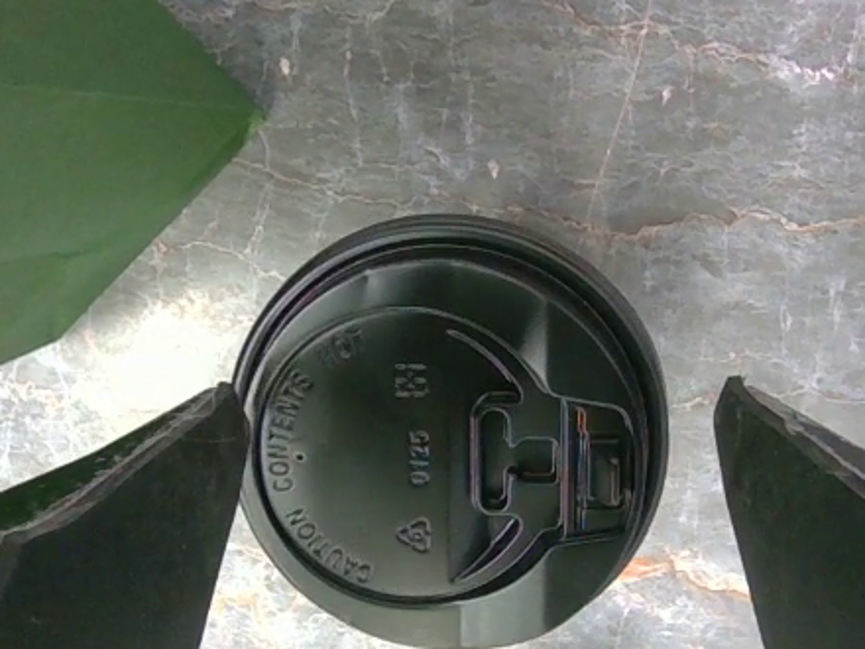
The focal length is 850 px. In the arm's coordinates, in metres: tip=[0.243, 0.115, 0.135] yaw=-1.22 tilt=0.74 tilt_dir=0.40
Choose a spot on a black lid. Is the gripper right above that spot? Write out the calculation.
Black lid: pixel (453, 390)
Where the gripper would land: (481, 392)
Offset right in the picture ≈ -0.005 m
Offset up in the picture ≈ 0.000 m
Picture right, in the arm's axes = (cos(yaw), sin(yaw)) = (cos(-1.22), sin(-1.22)) = (0.344, -0.939)
Picture up, in the arm's axes = (-sin(yaw), cos(yaw)) = (0.939, 0.344)
Move = offset right × picture right + offset up × picture up = -0.005 × (0.344, -0.939) + 0.000 × (0.939, 0.344) = (-0.002, 0.005) m
New position = tip + move = (0.243, 0.115) + (-0.002, 0.005) = (0.241, 0.120) m
Length of the move = √((-0.002)² + 0.005²) = 0.005 m
Lined up (within 0.02 m)? 0.005 < 0.02, so yes
